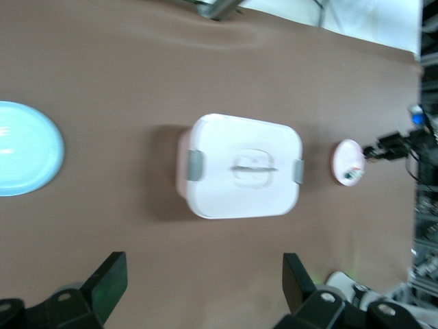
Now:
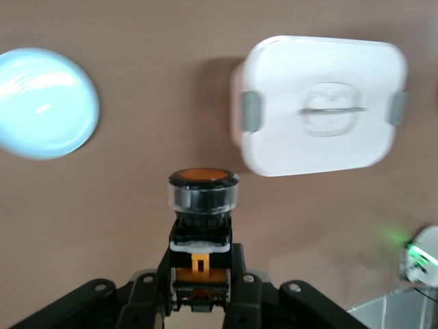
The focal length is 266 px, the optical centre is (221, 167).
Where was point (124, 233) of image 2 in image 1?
[66, 278]
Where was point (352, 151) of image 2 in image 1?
[270, 201]
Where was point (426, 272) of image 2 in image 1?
hidden
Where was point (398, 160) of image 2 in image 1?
[306, 214]
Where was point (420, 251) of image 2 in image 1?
hidden
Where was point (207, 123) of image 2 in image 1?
[156, 176]
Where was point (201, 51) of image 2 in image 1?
[156, 119]
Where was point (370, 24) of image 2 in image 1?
[279, 113]
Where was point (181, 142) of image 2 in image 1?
[132, 191]
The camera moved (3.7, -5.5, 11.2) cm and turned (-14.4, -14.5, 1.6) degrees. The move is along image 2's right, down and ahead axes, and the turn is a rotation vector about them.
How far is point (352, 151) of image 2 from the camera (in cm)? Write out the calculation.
Match in image 1: (270, 201)
Lens distortion: small
Corrected for the turn = (270, 201) rotated by (14.4, 14.5, -1.6) degrees = (345, 131)
Parallax in y = 131 - 151 = -20 px
Pixels from centre = 131 - 167 = -36 px
Depth = (focal length * move down - pixels from centre * move ahead) / parallax = (266 * (-5.5) - (-36) * 11.2) / (-20) = (-1463 - (-403.2)) / (-20) = -1059.8 / (-20) = 53.0 cm
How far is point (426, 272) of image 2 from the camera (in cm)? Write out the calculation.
Match in image 1: hidden, so can't triangulate
Depth by eye ≈ 88.3 cm
